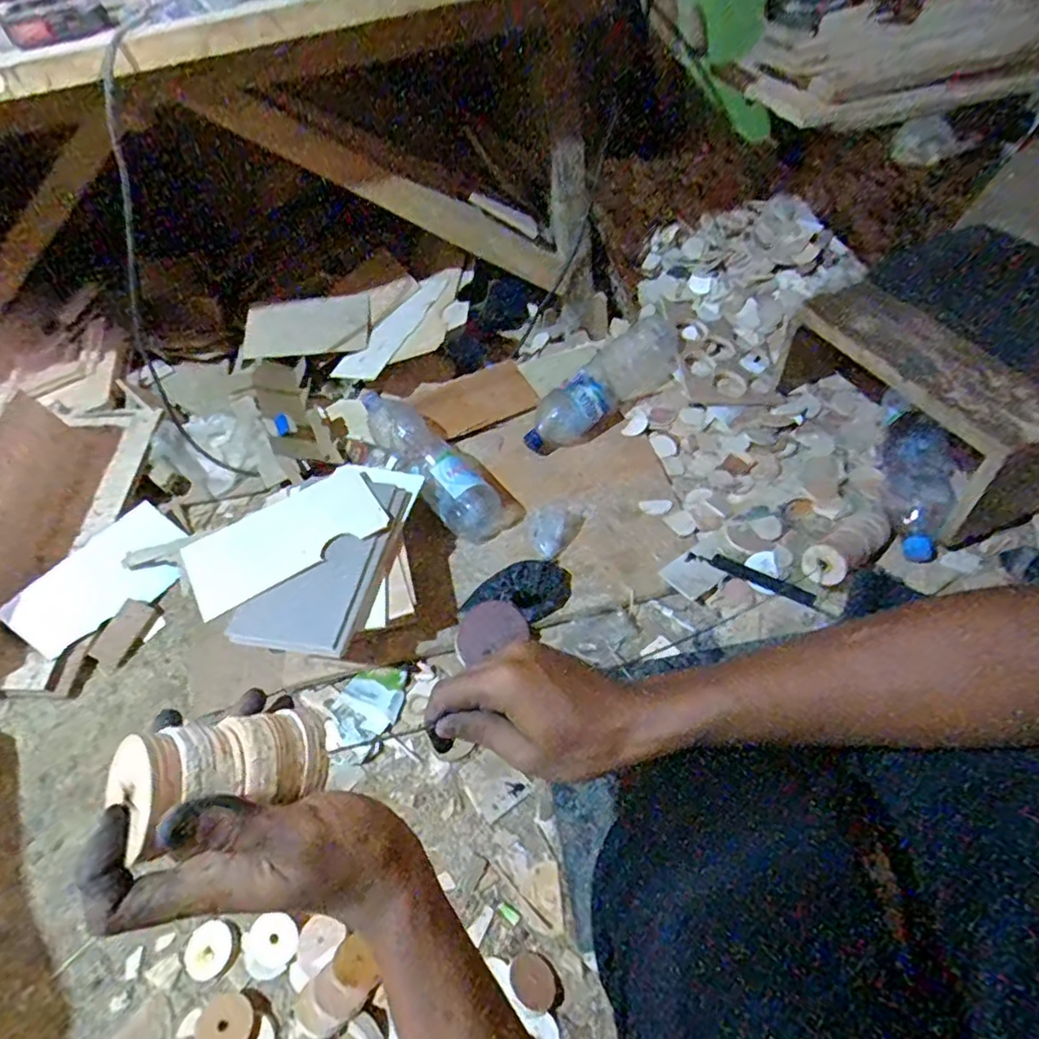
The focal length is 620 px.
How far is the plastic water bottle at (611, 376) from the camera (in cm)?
106.4
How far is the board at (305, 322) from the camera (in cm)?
119.3
